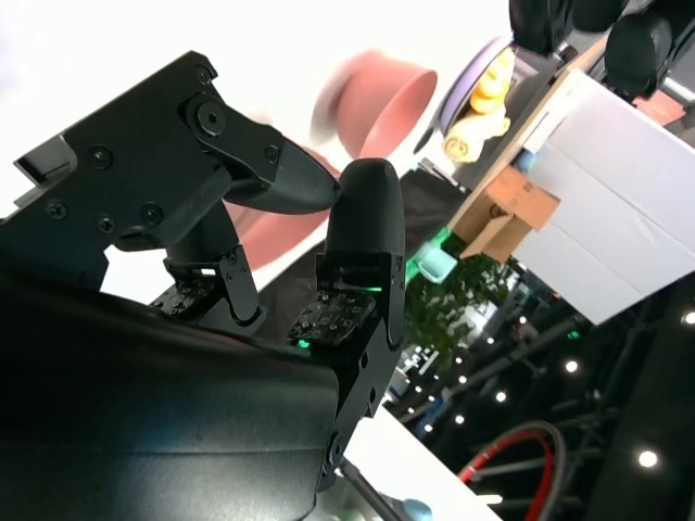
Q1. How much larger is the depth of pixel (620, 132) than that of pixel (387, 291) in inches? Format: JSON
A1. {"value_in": 75.7}

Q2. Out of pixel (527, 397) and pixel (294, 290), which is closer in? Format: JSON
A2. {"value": "pixel (294, 290)"}

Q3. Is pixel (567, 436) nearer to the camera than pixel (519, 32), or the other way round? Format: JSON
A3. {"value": "pixel (519, 32)"}

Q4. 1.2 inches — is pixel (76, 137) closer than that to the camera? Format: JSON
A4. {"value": false}

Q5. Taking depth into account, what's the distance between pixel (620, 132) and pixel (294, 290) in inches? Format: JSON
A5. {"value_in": 76.1}

